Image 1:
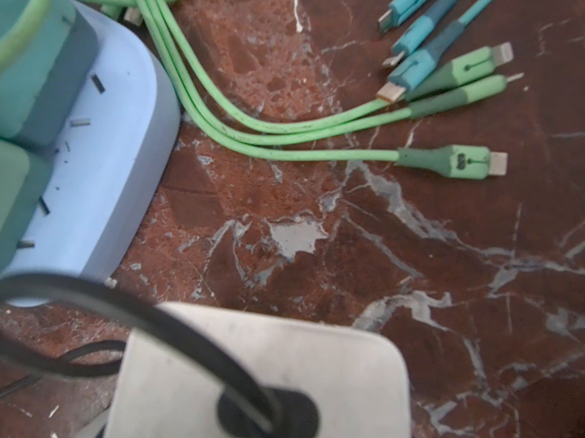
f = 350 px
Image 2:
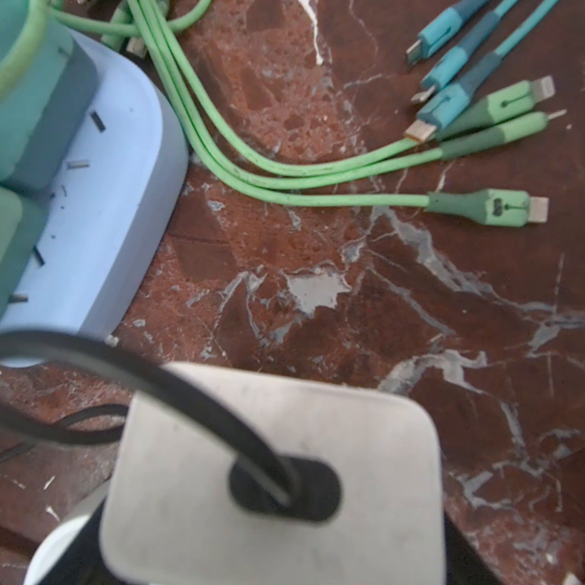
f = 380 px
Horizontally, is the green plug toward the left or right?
Right.

